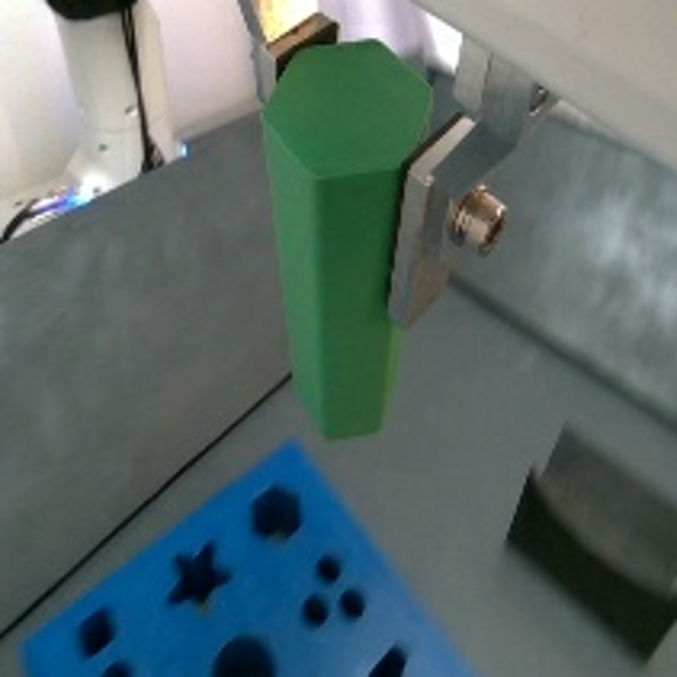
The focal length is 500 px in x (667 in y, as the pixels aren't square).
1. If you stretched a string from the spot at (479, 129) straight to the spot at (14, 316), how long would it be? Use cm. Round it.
41 centimetres
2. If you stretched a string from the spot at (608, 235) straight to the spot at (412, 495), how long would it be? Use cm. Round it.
34 centimetres
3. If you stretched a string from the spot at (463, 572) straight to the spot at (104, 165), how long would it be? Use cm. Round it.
54 centimetres
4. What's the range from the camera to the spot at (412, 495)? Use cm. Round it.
48 centimetres
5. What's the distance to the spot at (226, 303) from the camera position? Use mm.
517 millimetres
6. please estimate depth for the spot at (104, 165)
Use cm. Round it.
62 centimetres
